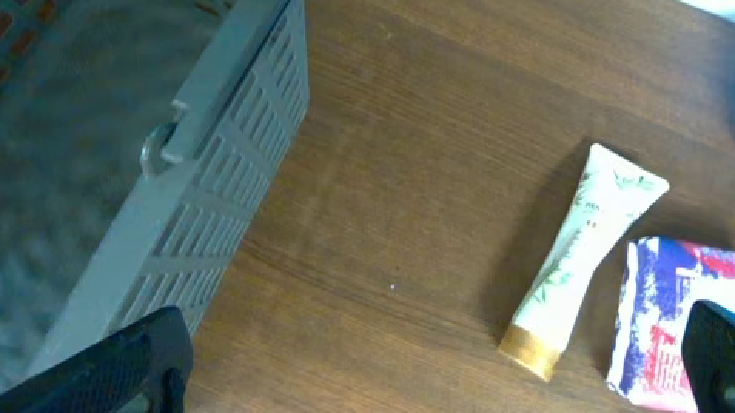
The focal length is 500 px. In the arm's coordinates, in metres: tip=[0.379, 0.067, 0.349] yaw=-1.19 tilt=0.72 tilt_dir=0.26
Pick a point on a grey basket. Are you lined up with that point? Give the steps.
Grey basket: pixel (128, 83)
Going straight down, the gripper lands at: (395, 299)
Offset right in the picture ≈ -0.234 m
Offset up in the picture ≈ 0.175 m
Picture right, in the arm's axes = (cos(yaw), sin(yaw)) = (cos(-1.19), sin(-1.19)) = (0.372, -0.928)
Picture up, in the arm's axes = (-sin(yaw), cos(yaw)) = (0.928, 0.372)
Move = offset right * picture right + offset up * picture up = -0.234 * (0.372, -0.928) + 0.175 * (0.928, 0.372) = (0.075, 0.282) m
Goal = tip + move = (0.379, 0.067) + (0.075, 0.282) = (0.454, 0.349) m
Distance to move = sqrt(0.075^2 + 0.282^2) = 0.292 m
Lined up (within 0.02 m)? 0.292 >= 0.02, so no
